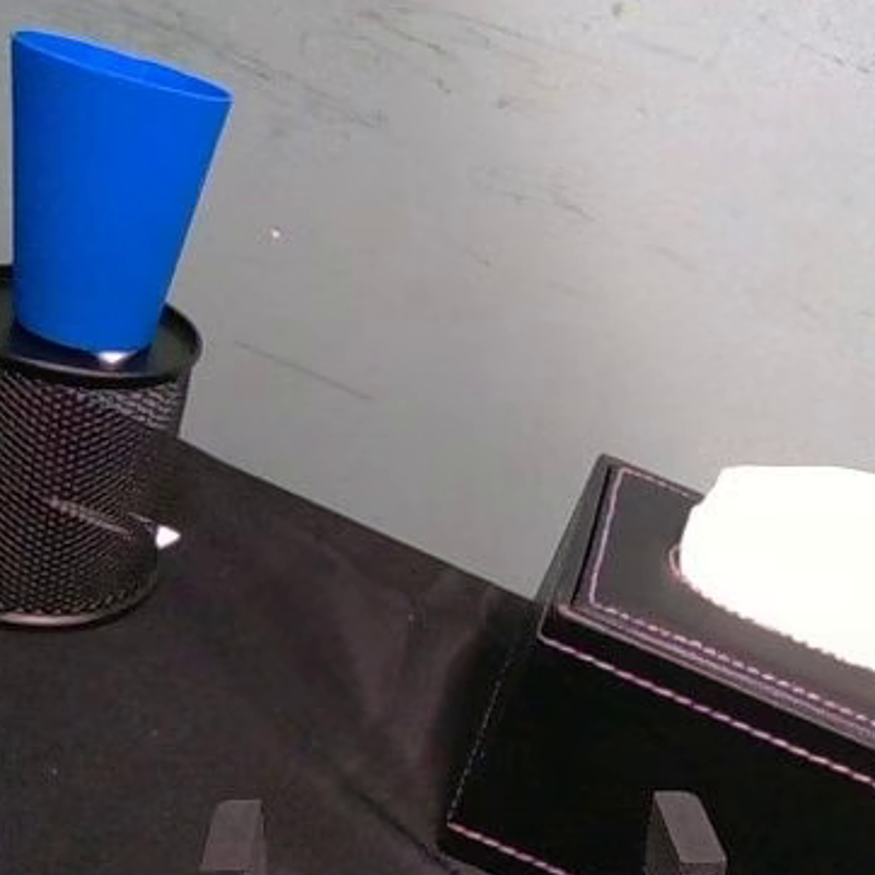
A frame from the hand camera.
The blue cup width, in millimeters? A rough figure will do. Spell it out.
Fifty millimetres
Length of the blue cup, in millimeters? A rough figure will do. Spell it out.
Ninety-two millimetres
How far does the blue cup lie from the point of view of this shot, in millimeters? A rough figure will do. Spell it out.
Two hundred fifty-three millimetres
